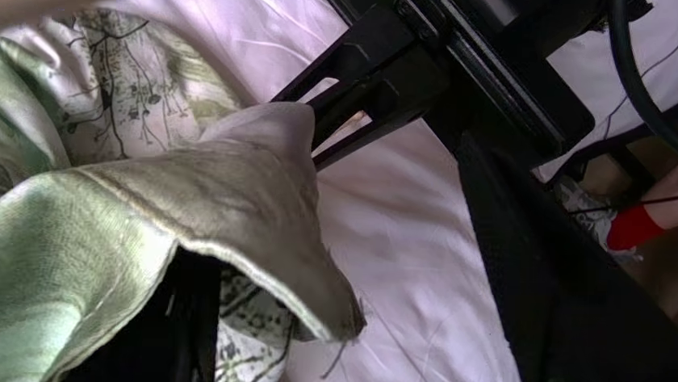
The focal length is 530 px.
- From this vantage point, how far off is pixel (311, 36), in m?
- 0.451 metres
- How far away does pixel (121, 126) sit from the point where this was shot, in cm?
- 34.5 centimetres
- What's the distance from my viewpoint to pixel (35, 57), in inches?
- 11.4 inches
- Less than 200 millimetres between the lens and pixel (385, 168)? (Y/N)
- N
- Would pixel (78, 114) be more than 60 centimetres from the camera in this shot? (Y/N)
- N
